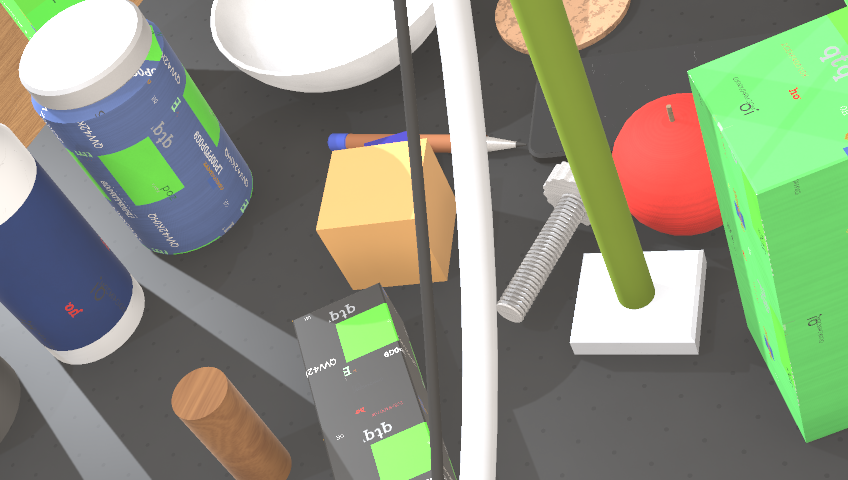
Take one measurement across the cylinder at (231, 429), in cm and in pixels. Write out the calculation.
Real span ≈ 2.8 cm
Edge pixels: (208, 449), (254, 412)
Span in pixels = √((254 - 208)² + (449 - 412)²) = 59 px
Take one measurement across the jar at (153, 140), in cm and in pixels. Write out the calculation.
Real span ≈ 15.8 cm
Edge pixels: (54, 16), (226, 232)
Span in pixels = √((226 - 54)² + (232 - 16)²) = 276 px
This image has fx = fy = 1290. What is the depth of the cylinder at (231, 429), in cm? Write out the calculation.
Depth = focal length × real span / span in pixels = 1290 × 2.8 / 59 = 61.2 cm
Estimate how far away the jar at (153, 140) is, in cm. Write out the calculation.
Depth = focal length × real span / span in pixels = 1290 × 15.8 / 276 = 73.8 cm
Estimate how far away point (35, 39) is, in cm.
71.6
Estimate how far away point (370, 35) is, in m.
0.849
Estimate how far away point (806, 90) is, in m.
0.470
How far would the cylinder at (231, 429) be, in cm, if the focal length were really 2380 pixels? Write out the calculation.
Depth = focal length × real span / span in pixels = 2380 × 2.8 / 59 = 112.9 cm
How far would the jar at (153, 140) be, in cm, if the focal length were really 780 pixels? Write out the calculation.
Depth = focal length × real span / span in pixels = 780 × 15.8 / 276 = 44.7 cm
